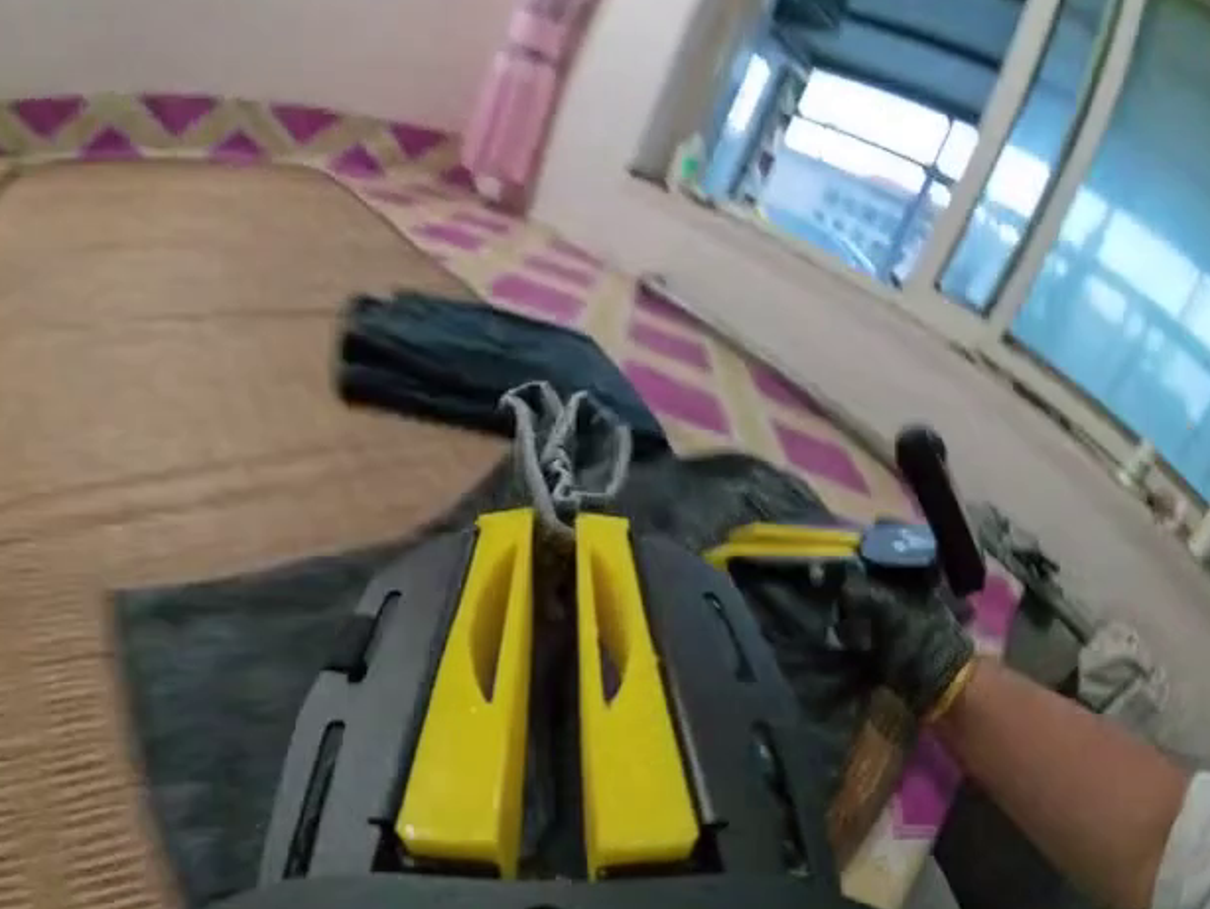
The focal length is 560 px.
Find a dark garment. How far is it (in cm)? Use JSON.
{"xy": [428, 357], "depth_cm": 55.2}
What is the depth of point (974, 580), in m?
0.297
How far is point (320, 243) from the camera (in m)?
0.853
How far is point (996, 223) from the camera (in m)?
0.852
